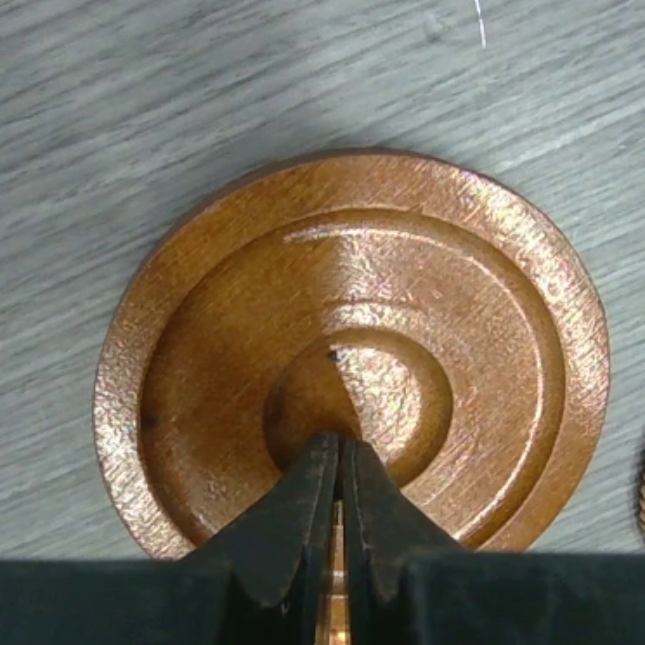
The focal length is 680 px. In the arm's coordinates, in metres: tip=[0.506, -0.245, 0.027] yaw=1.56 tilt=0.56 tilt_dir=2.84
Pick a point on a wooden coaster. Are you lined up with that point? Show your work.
Wooden coaster: at (382, 297)
Going straight down, the gripper lands at: (332, 435)
Offset right in the picture ≈ 0.008 m
Offset up in the picture ≈ 0.034 m
Picture right, in the arm's axes = (cos(yaw), sin(yaw)) = (cos(1.56), sin(1.56)) = (0.011, 1.000)
Picture up, in the arm's axes = (-sin(yaw), cos(yaw)) = (-1.000, 0.011)
Move = offset right × picture right + offset up × picture up = 0.008 × (0.011, 1.000) + 0.034 × (-1.000, 0.011) = (-0.034, 0.008) m
New position = tip + move = (0.506, -0.245) + (-0.034, 0.008) = (0.472, -0.237) m
Length of the move = √((-0.034)² + 0.008²) = 0.035 m
Lined up (within 0.02 m)? 0.035 ≥ 0.02, so no
